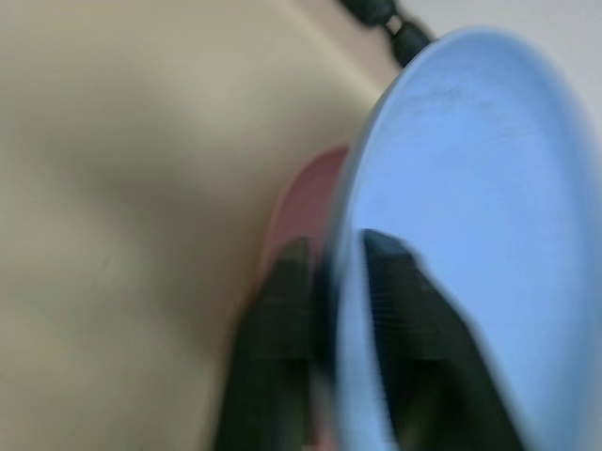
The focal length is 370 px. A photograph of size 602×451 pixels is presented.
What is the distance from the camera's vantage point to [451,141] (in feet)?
0.476

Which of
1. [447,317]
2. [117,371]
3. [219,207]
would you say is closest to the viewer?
[447,317]

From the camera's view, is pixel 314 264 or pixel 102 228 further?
pixel 102 228

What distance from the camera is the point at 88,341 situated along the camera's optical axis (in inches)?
5.08

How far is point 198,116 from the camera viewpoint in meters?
0.205

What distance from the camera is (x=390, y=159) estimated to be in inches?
5.02

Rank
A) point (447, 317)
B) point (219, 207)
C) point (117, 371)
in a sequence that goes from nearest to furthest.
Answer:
point (447, 317), point (117, 371), point (219, 207)

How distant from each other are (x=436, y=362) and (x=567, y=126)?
176mm

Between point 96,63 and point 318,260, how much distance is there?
16.5cm

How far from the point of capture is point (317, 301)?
0.076m

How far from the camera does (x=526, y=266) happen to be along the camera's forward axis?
0.175 meters

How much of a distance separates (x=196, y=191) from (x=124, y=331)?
2.91 inches

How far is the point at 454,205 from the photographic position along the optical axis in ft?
0.492

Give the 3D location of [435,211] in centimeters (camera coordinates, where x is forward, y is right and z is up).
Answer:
(14.3, 5.3, 0.5)

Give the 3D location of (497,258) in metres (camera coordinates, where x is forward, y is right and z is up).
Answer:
(0.166, 0.090, -0.015)

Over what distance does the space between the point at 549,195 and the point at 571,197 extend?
0.59 inches

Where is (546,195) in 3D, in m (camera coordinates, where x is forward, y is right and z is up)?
(0.181, 0.122, 0.015)

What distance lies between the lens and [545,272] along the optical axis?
180 mm

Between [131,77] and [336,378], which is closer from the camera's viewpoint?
[336,378]

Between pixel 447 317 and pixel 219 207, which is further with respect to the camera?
pixel 219 207

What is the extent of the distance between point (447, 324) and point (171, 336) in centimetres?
11.4

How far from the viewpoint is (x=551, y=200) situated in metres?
0.182

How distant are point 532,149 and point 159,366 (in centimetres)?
18.8
